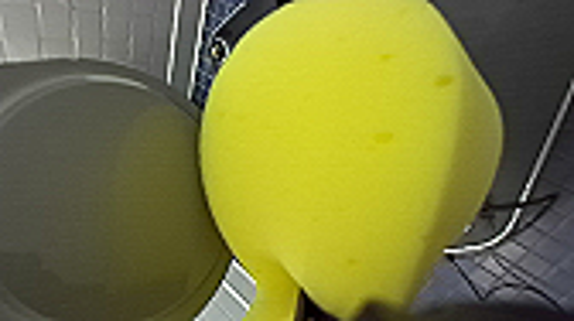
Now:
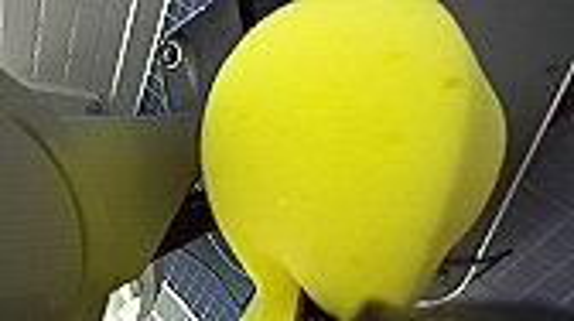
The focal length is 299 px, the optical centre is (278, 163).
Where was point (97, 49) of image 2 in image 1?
[151, 54]
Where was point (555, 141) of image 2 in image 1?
out of view
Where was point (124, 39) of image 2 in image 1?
[172, 41]
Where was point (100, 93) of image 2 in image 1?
[157, 94]
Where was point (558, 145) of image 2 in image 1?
out of view
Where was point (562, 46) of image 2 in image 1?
out of view
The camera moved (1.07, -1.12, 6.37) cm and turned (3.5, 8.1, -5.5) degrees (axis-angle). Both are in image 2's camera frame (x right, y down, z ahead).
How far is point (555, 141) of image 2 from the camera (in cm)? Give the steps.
Match in image 1: out of view, so can't triangulate
Estimated depth ≈ 55.0 cm
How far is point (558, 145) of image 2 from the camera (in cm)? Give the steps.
Match in image 1: out of view, so can't triangulate
Estimated depth ≈ 54.9 cm
